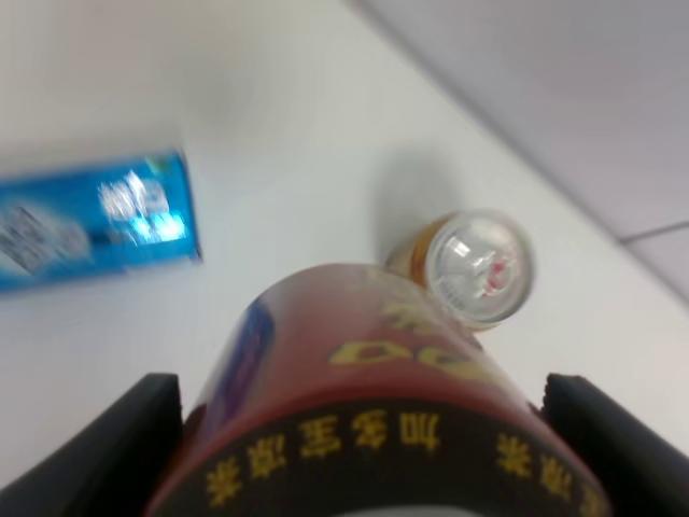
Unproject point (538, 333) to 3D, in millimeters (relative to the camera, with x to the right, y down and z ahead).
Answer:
(131, 47, 435)

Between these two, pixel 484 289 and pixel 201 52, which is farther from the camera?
pixel 201 52

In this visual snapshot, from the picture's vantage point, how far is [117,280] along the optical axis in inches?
15.24

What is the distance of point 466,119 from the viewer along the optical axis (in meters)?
0.437

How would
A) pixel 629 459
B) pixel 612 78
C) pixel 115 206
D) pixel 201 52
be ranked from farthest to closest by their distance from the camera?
pixel 201 52 → pixel 115 206 → pixel 612 78 → pixel 629 459

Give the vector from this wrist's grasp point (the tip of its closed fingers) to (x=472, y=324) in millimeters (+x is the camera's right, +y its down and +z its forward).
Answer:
(61, 1, 209)

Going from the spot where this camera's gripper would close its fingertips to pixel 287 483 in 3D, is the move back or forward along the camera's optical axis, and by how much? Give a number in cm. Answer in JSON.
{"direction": "back", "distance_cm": 4.6}

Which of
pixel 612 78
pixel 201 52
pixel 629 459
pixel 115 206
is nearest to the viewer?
pixel 629 459

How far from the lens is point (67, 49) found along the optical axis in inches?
15.91

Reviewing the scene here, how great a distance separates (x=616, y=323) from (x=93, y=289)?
340 millimetres

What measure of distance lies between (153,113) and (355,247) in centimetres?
15.1

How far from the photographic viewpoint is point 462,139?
43.9 centimetres

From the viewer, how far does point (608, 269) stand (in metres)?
0.450

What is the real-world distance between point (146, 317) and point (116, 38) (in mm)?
176

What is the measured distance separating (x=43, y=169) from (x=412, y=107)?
9.21 inches

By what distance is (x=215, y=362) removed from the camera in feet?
1.282

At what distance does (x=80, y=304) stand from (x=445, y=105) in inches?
10.40

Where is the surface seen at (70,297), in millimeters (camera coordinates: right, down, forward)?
(-158, 21, 381)

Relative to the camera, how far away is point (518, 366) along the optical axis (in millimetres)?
429

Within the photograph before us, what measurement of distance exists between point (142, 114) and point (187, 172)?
0.150ft

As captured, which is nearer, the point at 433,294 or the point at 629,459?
the point at 629,459

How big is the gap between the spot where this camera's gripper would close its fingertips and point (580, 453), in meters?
0.037

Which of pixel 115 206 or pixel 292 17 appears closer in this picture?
pixel 115 206

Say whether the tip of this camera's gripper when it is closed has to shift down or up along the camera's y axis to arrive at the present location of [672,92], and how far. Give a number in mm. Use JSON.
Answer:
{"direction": "up", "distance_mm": 106}

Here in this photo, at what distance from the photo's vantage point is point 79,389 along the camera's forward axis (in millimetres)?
375

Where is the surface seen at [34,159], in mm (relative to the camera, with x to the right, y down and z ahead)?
(-181, -60, 386)

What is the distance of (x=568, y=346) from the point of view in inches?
17.25
